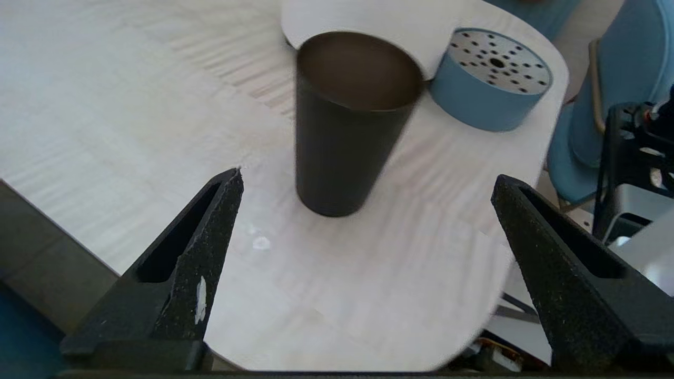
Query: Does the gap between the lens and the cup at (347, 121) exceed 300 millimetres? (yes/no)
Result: no
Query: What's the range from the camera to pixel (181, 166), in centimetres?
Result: 28.3 centimetres
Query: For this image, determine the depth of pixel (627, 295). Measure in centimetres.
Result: 7.5 centimetres
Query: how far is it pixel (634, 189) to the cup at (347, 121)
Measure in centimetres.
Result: 43.9 centimetres
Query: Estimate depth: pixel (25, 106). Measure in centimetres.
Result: 29.4 centimetres
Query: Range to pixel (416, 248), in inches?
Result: 10.8 inches
